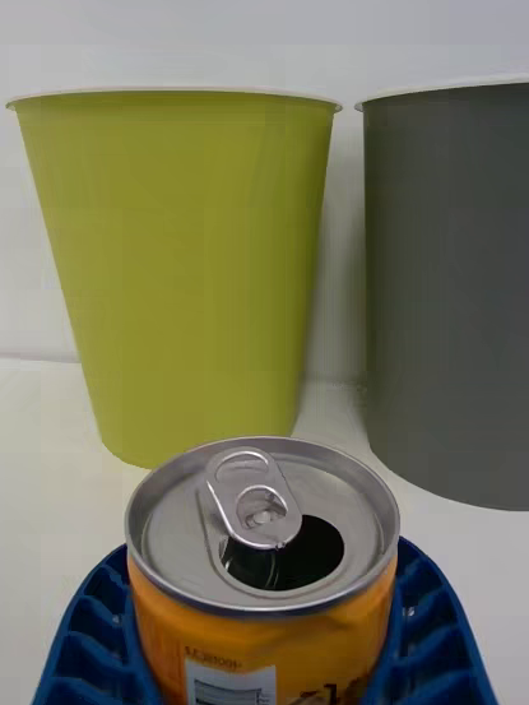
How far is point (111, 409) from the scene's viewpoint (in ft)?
1.109

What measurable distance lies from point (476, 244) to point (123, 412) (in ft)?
0.768

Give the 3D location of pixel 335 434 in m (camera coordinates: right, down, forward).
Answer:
(0.055, 0.064, 0.388)

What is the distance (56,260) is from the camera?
316 millimetres

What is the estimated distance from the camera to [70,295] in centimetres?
31.9

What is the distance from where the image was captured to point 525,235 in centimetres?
23.4

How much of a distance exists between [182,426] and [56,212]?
0.149 m

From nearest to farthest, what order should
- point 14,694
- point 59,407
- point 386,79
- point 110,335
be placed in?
point 14,694 < point 110,335 < point 386,79 < point 59,407

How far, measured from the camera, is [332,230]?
429 mm

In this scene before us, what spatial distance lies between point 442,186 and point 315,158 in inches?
3.22

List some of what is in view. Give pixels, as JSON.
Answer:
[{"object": "can", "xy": [261, 576]}]

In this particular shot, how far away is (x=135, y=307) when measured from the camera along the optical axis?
0.955ft

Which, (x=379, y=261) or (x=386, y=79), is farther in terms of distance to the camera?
(x=386, y=79)

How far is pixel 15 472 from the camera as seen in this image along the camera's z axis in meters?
0.338

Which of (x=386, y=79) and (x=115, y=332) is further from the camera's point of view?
(x=386, y=79)

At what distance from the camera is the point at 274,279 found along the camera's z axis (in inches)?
11.82

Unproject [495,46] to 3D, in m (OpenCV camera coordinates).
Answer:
(0.167, -0.221, 0.370)

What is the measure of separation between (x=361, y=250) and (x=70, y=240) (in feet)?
0.791
